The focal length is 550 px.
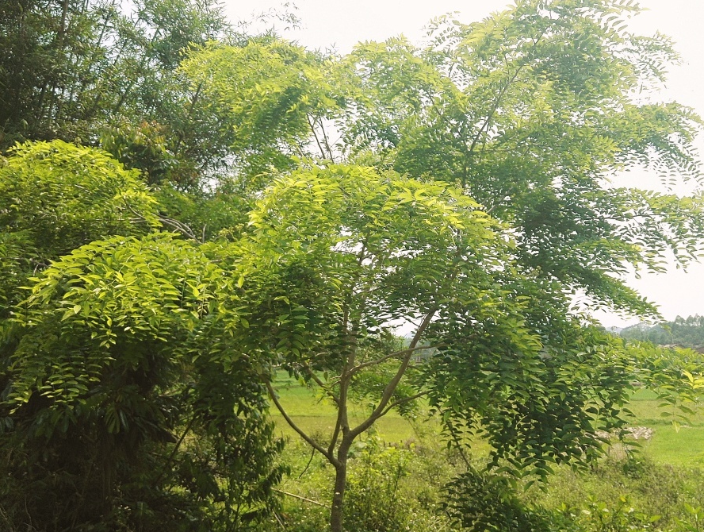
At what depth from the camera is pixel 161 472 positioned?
4.43 m

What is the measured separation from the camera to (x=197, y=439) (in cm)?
508

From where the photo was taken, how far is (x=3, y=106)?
5.31 m

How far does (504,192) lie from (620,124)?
92 centimetres

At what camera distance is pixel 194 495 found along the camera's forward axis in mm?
4391

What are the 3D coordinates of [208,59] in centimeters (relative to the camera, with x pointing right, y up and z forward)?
(-105, 152, 402)

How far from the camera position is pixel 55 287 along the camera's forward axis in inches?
94.4

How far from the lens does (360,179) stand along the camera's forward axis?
2.56 metres

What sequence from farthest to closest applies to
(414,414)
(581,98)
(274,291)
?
(414,414)
(581,98)
(274,291)

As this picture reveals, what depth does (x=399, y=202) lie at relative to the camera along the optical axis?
8.02 ft

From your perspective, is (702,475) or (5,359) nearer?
(5,359)

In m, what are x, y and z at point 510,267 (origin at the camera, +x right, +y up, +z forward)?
(0.80, -0.01, 2.78)

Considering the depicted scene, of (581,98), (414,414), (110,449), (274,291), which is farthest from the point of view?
(414,414)

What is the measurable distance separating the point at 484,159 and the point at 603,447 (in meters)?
1.81

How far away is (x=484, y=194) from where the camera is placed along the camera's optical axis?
11.5ft

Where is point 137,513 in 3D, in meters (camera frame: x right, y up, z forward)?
(-1.52, -1.75, 3.90)

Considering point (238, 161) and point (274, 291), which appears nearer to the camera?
point (274, 291)

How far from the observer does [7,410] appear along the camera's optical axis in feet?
13.3

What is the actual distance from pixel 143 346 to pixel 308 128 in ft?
6.51

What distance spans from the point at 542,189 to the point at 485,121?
1.94 feet

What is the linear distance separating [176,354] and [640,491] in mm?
5086

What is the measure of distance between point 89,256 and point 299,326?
1002 mm

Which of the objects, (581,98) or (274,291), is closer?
(274,291)
